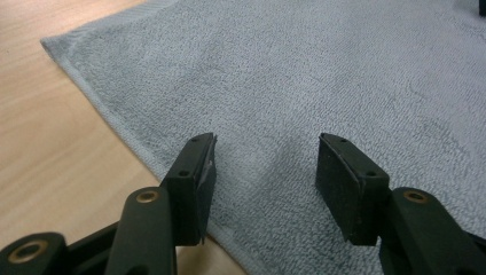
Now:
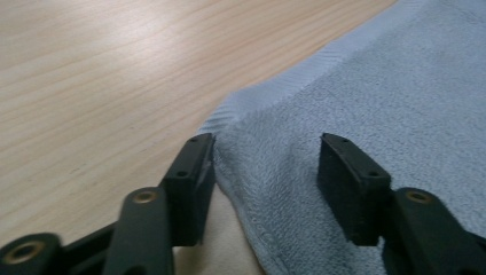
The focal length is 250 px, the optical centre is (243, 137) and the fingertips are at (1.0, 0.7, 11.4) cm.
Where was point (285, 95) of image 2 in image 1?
[147, 14]
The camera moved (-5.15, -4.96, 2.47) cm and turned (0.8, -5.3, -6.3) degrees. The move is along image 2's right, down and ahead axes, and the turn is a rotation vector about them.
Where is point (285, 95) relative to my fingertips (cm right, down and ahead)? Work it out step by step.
Match in image 1: (147, 14)
Lens distortion: small
Corrected for the turn = (147, 14) rotated by (-0.8, 5.3, 6.3) degrees = (186, 13)
Disparity in x = 186 - 285 = -99 px
Pixels from centre = 186 - 243 = -57 px
Depth = (focal length * move right - pixels from centre * move ahead) / disparity = (250 * (-5.15) - (-57) * 2.47) / (-99) = (-1287.5 - (-140.79)) / (-99) = -1146.71 / (-99) = 11.6 cm
Right of the camera = (x - centre x) * depth / focal length = (285 - 243) * 11.6 / 250 = 1.9 cm
Down from the camera = (y - centre y) * depth / focal length = (95 - 137) * 11.6 / 250 = -1.9 cm
From the fingertips = (right, down, depth) - fingertips = (1.9, -1.9, 11.6) - (1.0, 0.7, 11.4) = (0.9, -2.6, 0.2) cm
If I closed now, would that point be between the fingertips? no
